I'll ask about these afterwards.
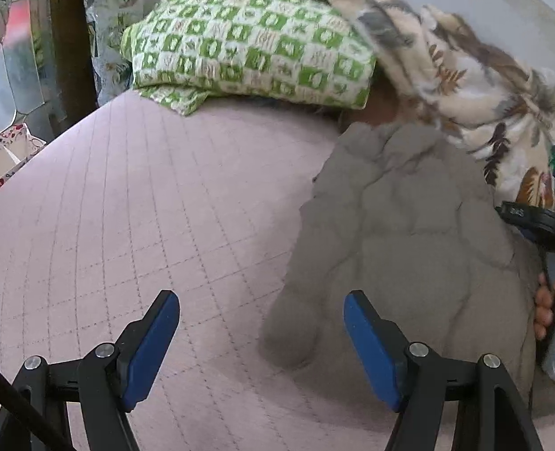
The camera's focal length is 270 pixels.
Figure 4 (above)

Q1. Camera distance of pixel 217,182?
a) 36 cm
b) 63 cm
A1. a

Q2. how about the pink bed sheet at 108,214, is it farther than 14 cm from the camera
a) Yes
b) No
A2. a

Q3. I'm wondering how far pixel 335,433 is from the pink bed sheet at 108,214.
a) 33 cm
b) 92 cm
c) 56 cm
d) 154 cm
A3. a

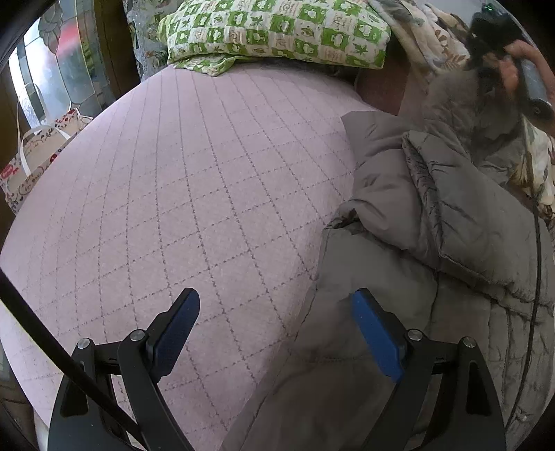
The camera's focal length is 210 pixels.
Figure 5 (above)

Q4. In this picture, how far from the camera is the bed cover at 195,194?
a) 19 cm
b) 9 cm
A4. a

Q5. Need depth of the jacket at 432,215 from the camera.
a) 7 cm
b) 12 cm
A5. b

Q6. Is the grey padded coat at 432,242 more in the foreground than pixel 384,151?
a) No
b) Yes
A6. b

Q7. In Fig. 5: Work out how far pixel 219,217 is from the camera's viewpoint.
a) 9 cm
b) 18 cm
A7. b

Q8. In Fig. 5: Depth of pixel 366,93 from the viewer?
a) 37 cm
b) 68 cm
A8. a

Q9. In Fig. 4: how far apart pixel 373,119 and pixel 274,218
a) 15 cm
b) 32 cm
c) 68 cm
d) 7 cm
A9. b

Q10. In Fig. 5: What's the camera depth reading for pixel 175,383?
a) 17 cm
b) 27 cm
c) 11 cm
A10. c

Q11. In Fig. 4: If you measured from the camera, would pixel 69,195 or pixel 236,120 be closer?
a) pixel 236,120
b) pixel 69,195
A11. b

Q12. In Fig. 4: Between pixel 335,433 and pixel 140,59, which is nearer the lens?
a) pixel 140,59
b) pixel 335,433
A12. b

